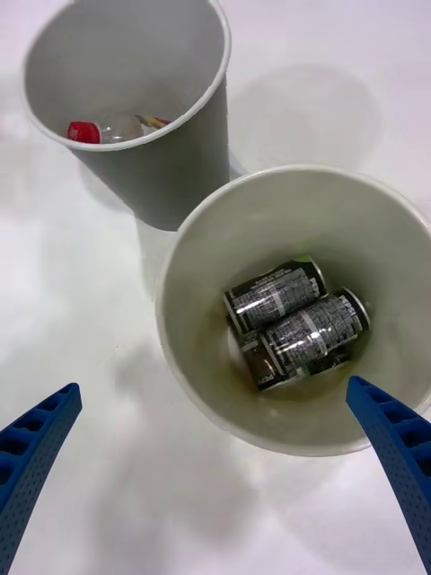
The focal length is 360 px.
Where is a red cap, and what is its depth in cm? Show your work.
Location: (83, 131)
Opposite edges: (67, 132), (99, 132)
Size in pixels = 99 - 67 = 32 px
Physical size ~ 3.7 cm
Distance = focal length * physical size / size in pixels = 360 * 3.7 / 32 = 41.6 cm
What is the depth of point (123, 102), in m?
0.44
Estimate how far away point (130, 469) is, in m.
0.44
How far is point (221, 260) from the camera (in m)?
0.35
